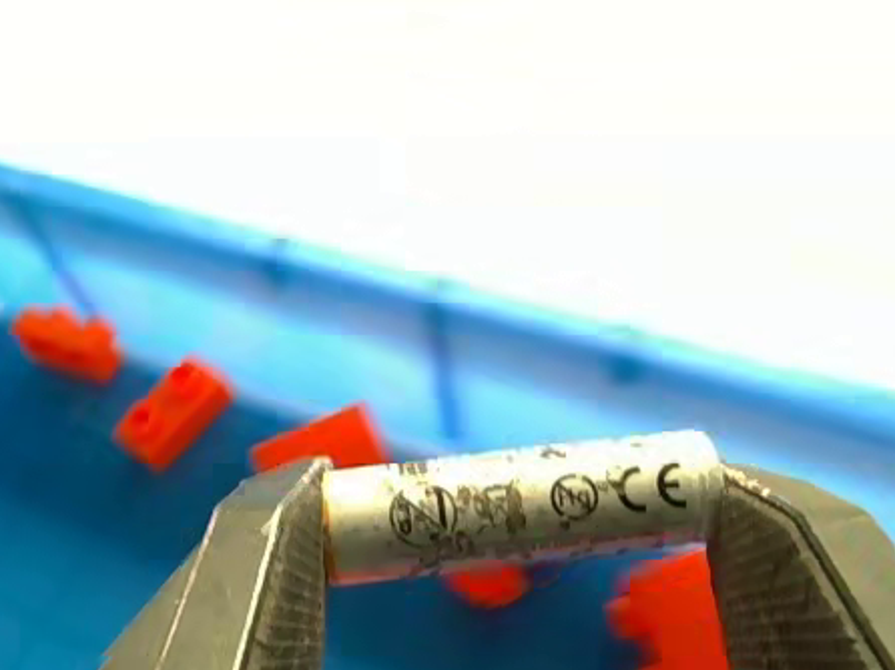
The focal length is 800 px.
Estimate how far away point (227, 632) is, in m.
0.065
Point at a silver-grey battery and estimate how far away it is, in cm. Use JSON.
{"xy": [580, 500], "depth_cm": 9.6}
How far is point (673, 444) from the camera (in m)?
0.097
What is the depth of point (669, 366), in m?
0.147
